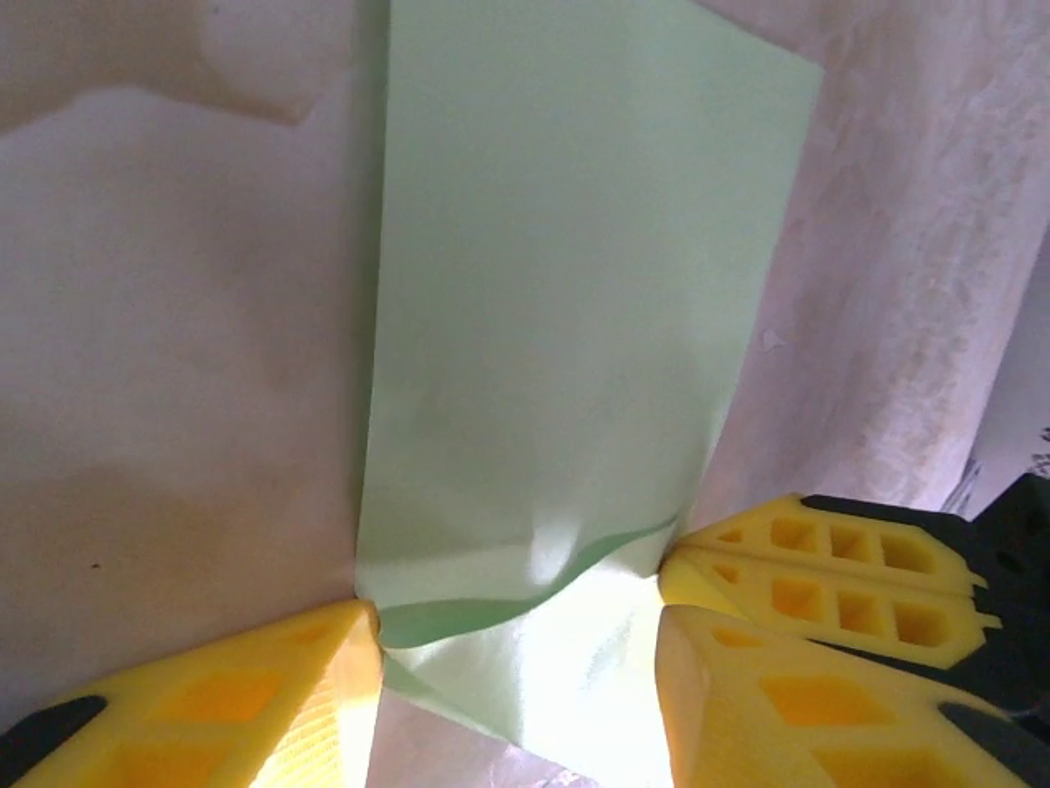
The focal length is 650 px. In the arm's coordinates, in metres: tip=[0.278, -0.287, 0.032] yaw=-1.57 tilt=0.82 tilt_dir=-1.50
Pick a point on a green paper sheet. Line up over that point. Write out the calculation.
Green paper sheet: pixel (593, 155)
Where the gripper would land: (445, 584)
Gap right in the image ≈ 0.031 m
Gap up in the image ≈ 0.064 m
Image right, in the arm's axes = (cos(yaw), sin(yaw)) = (cos(-1.57), sin(-1.57)) = (0.001, -1.000)
Image up, in the arm's axes = (-sin(yaw), cos(yaw)) = (1.000, 0.001)
Move = gap right * image right + gap up * image up = 0.031 * (0.001, -1.000) + 0.064 * (1.000, 0.001) = (0.064, -0.031) m
Goal = tip + move = (0.278, -0.287) + (0.064, -0.031) = (0.342, -0.318) m
Distance to move = sqrt(0.064^2 + (-0.031)^2) = 0.071 m
Lined up to begin with (within 0.02 m)? 0.071 >= 0.02, so no
